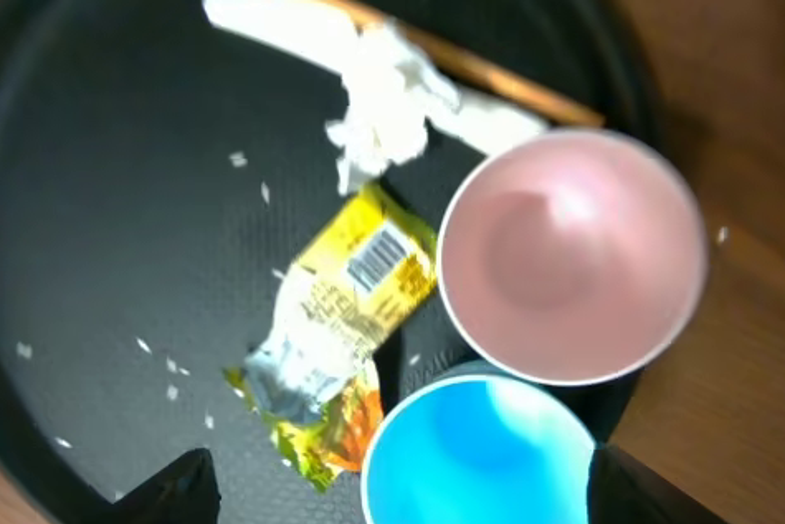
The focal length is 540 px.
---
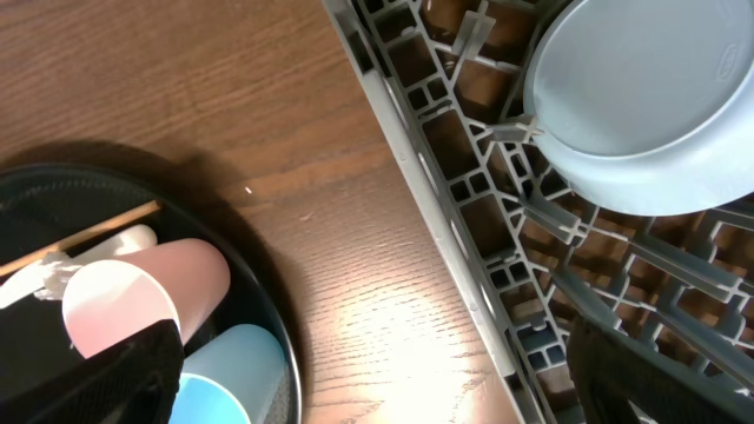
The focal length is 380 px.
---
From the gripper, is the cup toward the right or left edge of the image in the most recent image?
Left
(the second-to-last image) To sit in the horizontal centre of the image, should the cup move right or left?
Left
